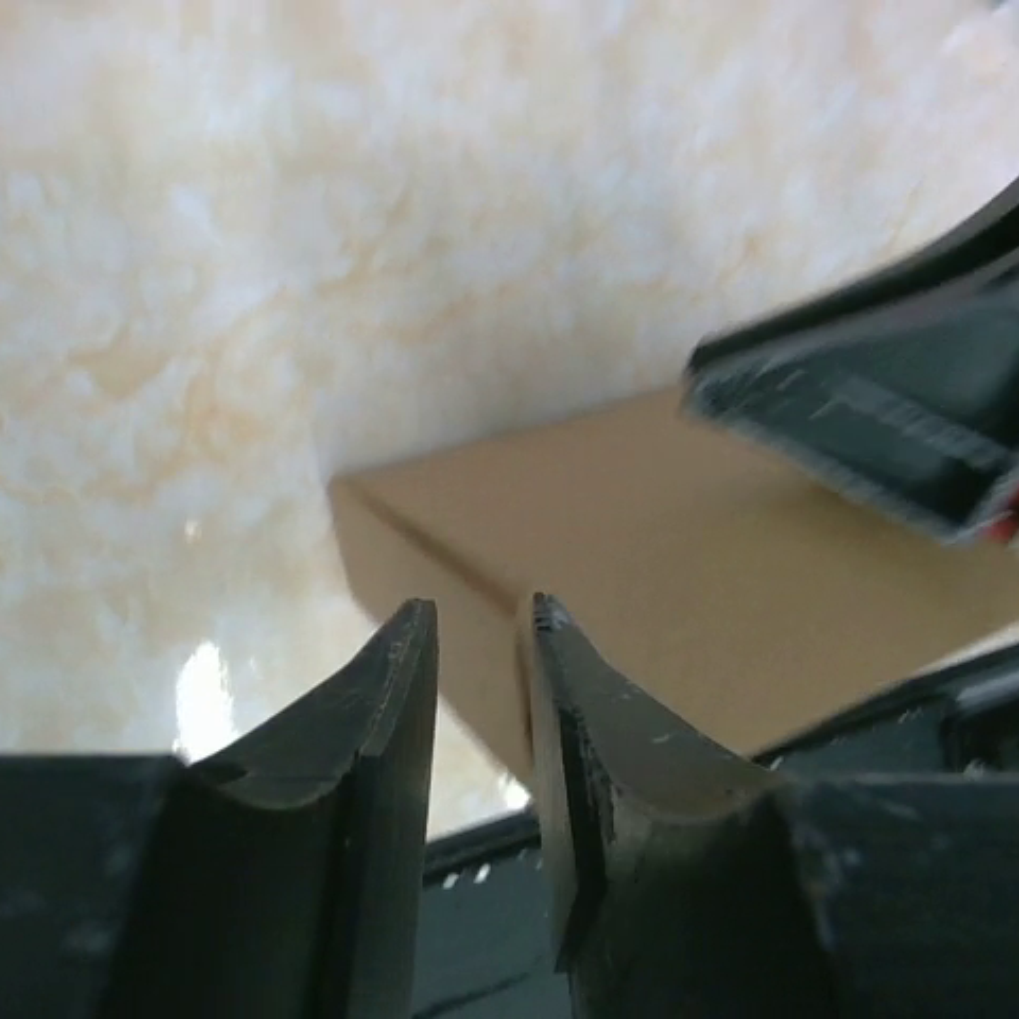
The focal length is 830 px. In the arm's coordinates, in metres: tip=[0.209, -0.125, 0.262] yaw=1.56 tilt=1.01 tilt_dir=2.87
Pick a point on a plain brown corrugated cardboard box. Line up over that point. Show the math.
Plain brown corrugated cardboard box: pixel (750, 595)
Spot straight below the gripper: (279, 595)
Gap right in the image ≈ 0.098 m
Gap up in the image ≈ 0.003 m
Image right, in the arm's axes = (cos(yaw), sin(yaw)) = (cos(1.56), sin(1.56)) = (0.011, 1.000)
Image up, in the arm's axes = (-sin(yaw), cos(yaw)) = (-1.000, 0.011)
Move = gap right * image right + gap up * image up = 0.098 * (0.011, 1.000) + 0.003 * (-1.000, 0.011) = (-0.002, 0.098) m
New position = tip + move = (0.209, -0.125) + (-0.002, 0.098) = (0.207, -0.027) m
Distance to move = sqrt((-0.002)^2 + 0.098^2) = 0.098 m
Lined up before moving (within 0.02 m)? 0.098 >= 0.02, so no
